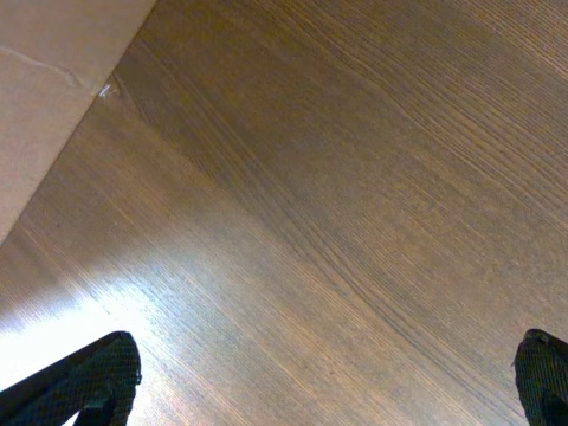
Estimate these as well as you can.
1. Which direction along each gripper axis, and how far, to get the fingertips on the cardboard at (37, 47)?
28.1 centimeters left, 5.5 centimeters up and 32.2 centimeters forward
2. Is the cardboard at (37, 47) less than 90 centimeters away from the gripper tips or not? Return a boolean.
True
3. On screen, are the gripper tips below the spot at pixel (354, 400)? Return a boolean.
False
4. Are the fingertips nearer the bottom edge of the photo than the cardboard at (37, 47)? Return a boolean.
True
